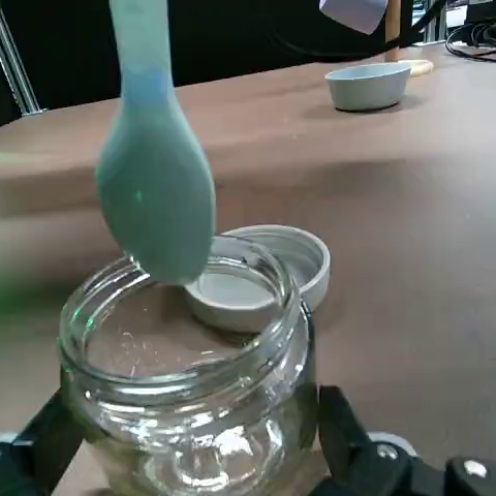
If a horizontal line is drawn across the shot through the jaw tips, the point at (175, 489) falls below it.
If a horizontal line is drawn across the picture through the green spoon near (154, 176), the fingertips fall below it.
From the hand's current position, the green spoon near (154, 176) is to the left.
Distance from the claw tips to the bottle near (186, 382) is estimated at 4.7 cm.
